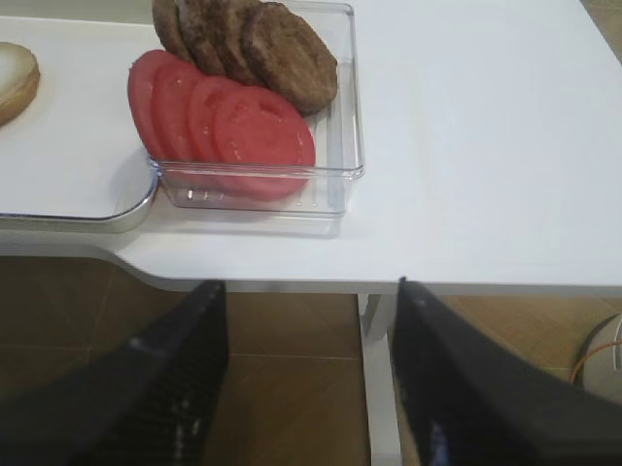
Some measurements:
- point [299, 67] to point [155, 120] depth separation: 0.081 metres
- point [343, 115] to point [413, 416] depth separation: 0.285 metres
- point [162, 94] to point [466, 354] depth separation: 0.209 metres
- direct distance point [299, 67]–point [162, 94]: 0.117 metres
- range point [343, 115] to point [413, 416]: 0.313 metres
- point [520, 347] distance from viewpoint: 1.110 metres
